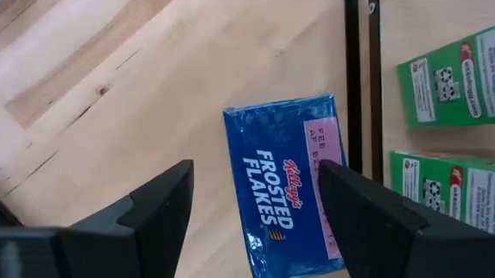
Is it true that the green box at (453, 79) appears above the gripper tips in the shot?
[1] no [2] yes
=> 2
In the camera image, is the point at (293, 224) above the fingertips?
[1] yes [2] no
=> 2
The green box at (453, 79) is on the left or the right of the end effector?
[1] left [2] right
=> 2
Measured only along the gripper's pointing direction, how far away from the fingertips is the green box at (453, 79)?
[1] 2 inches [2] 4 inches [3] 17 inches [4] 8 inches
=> 1
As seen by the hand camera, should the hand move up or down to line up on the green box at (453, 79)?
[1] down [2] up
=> 2
